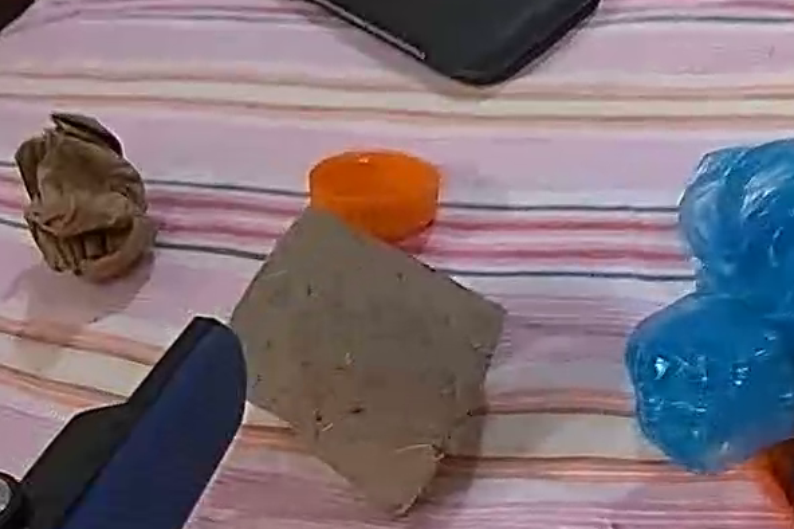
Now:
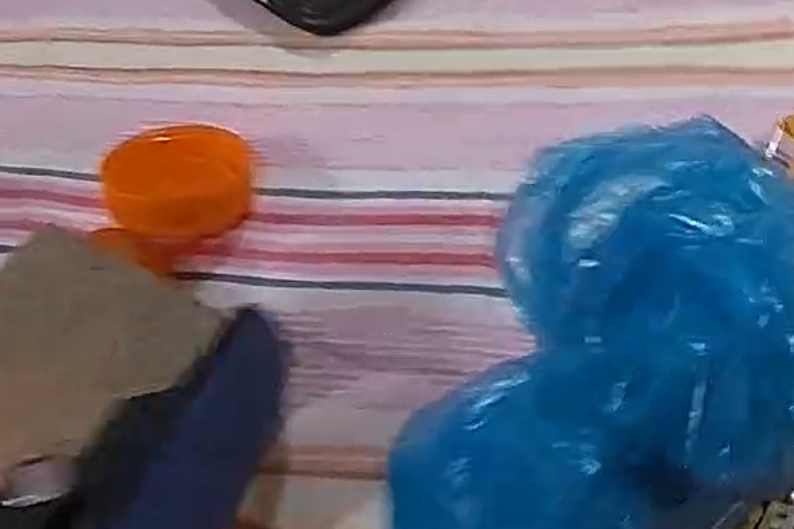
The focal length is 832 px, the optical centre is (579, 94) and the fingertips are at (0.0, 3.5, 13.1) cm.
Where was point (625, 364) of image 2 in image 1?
[787, 284]
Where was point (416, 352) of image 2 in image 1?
[586, 320]
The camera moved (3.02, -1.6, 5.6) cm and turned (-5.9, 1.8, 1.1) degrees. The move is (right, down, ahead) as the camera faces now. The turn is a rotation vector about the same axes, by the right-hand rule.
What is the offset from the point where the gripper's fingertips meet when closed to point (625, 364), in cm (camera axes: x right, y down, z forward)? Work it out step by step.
Same point in image 1: (787, 284)
Lens distortion: small
With the camera's turn undone = (787, 284) rotated by (5.9, -1.8, -1.1) degrees = (759, 191)
Shift in y = 191 - 364 = -173 px
Pixels from centre = 191 - 94 = 97 px
Depth = (focal length * move down - pixels from centre * move ahead) / shift = (832 * (-1.6) - 97 * 5.6) / (-173) = (-1331.2 - 543.2) / (-173) = -1874.4 / (-173) = 10.8 cm
Right of the camera = (x - centre x) * depth / focal length = (625 - 579) * 10.8 / 832 = 0.6 cm
Down from the camera = (y - centre y) * depth / focal length = (364 - 94) * 10.8 / 832 = 3.5 cm
From the fingertips = (right, down, depth) - fingertips = (0.6, 3.5, 10.8) - (0.0, 3.5, 13.1) = (0.6, 0.0, -2.3) cm
Would closing now pinch that exact spot? yes
